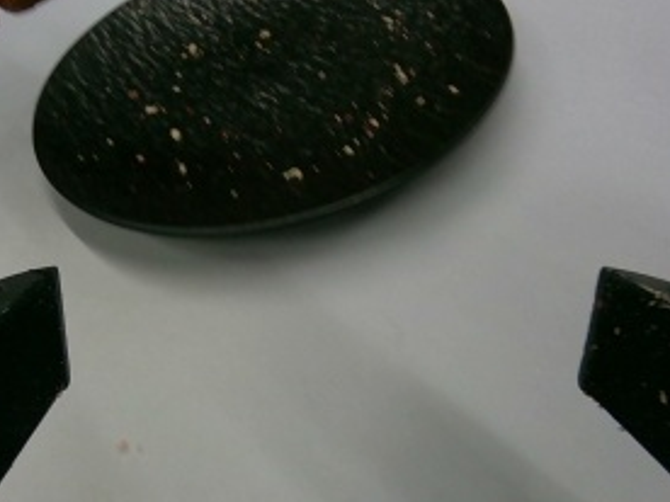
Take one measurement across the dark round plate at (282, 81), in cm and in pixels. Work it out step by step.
Real size ≈ 20.1 cm
Edges: (34, 146), (510, 28)
Size in pixels = √((510 - 34)² + (146 - 28)²) = 490 px
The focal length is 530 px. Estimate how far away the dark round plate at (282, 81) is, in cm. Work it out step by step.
Distance from the camera = focal length × real size / size in pixels = 530 × 20.1 / 490 = 21.7 cm
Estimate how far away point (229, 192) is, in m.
0.193
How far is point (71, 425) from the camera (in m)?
0.164
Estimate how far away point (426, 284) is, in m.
0.170
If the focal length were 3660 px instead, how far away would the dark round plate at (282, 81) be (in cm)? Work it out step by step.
Distance from the camera = focal length × real size / size in pixels = 3660 × 20.1 / 490 = 150.1 cm
